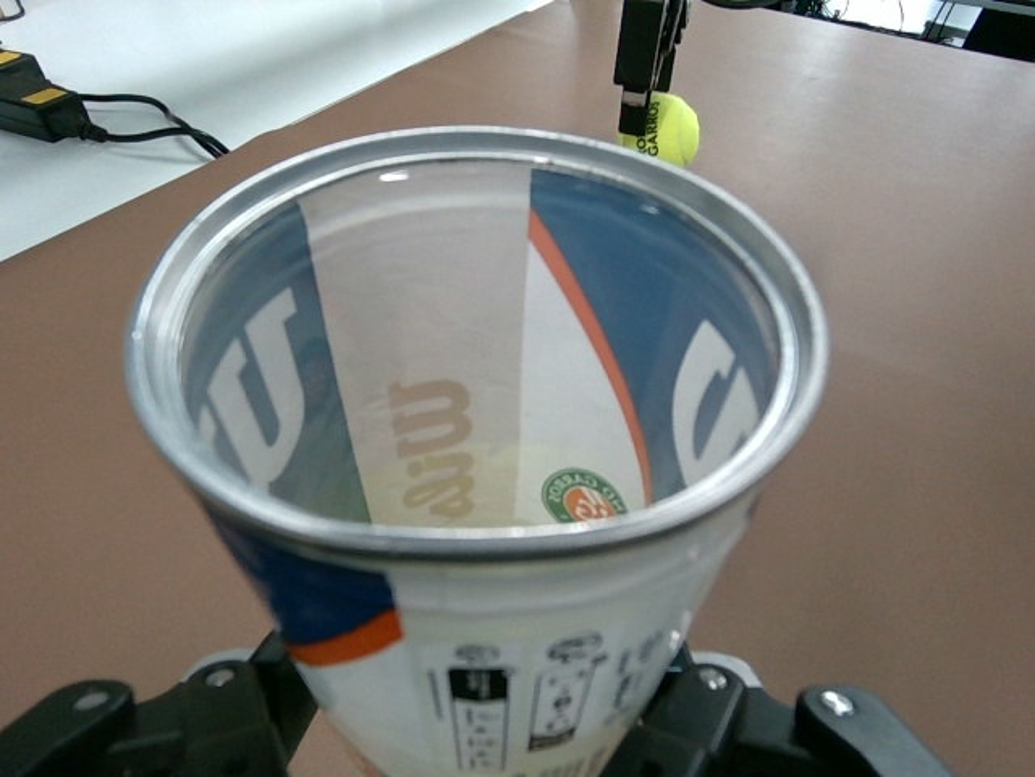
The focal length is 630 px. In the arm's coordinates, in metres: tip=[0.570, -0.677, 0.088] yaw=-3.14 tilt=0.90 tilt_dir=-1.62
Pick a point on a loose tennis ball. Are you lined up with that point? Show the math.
Loose tennis ball: at (667, 127)
Where the gripper would land if lowered straight down: (481, 745)
Offset right in the image: about 0.130 m
Offset up in the image: about 0.423 m
Image right, in the arm's axes = (cos(yaw), sin(yaw)) = (cos(-3.14), sin(-3.14)) = (-1.000, -0.002)
Image up, in the arm's axes = (-sin(yaw), cos(yaw)) = (0.002, -1.000)
Move = offset right * image right + offset up * image up = 0.130 * (-1.000, -0.002) + 0.423 * (0.002, -1.000) = (-0.129, -0.423) m
New position = tip + move = (0.570, -0.677) + (-0.129, -0.423) = (0.441, -1.100) m
Length of the move = sqrt((-0.129)^2 + (-0.423)^2) = 0.442 m
Lined up (within 0.02 m)? 0.442 >= 0.02, so no
